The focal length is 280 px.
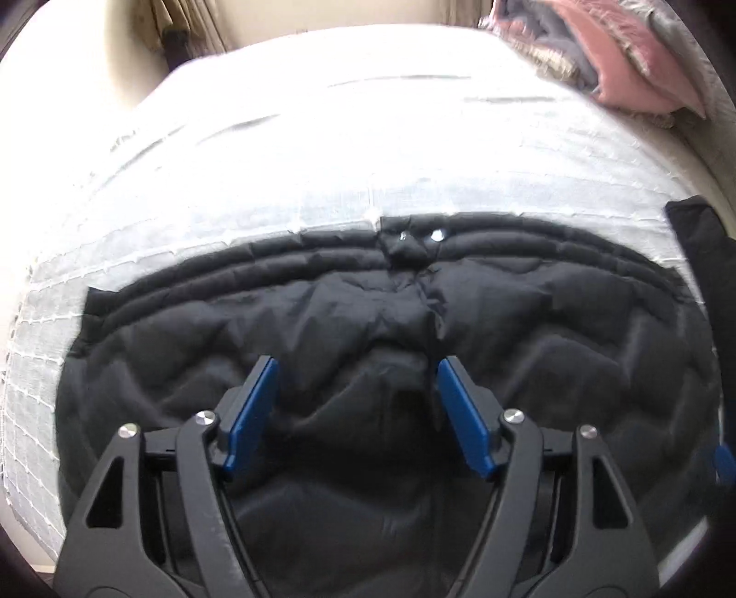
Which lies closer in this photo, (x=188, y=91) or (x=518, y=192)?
(x=518, y=192)

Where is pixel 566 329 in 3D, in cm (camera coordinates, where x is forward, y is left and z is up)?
(14.8, -13.8, -2.4)

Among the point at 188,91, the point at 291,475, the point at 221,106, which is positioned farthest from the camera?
the point at 188,91

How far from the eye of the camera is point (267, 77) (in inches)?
19.90

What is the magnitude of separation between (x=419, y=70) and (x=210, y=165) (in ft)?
1.461

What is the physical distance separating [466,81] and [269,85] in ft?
1.339

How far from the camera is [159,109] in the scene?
0.573 m

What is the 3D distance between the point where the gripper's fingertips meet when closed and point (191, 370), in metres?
0.120

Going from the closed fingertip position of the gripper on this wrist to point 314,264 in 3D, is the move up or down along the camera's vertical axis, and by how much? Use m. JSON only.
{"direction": "up", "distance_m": 0.056}

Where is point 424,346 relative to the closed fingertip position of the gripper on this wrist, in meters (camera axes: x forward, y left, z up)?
(0.022, -0.037, 0.005)

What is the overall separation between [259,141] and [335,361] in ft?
1.147

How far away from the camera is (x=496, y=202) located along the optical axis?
0.836 ft

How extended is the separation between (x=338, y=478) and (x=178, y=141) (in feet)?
1.956

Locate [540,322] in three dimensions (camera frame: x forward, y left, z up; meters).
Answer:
(0.151, -0.115, -0.019)

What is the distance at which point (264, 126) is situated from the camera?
37.0 centimetres

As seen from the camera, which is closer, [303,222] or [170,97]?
[303,222]

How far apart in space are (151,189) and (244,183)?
20.4cm

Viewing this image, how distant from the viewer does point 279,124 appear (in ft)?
1.204

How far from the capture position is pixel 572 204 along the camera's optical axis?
0.245 metres

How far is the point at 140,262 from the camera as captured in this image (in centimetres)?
27.4

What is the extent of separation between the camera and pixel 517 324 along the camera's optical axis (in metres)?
0.150

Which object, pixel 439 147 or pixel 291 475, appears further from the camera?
pixel 439 147

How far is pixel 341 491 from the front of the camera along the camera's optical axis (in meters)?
0.125

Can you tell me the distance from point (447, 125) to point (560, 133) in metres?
0.206

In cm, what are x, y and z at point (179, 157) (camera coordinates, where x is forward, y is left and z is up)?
(37.7, 31.1, 23.7)

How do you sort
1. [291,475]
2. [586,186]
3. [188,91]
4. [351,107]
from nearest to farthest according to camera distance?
[291,475]
[586,186]
[351,107]
[188,91]

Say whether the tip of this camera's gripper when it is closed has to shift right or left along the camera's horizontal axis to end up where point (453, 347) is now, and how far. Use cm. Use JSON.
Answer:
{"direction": "right", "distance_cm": 5.4}
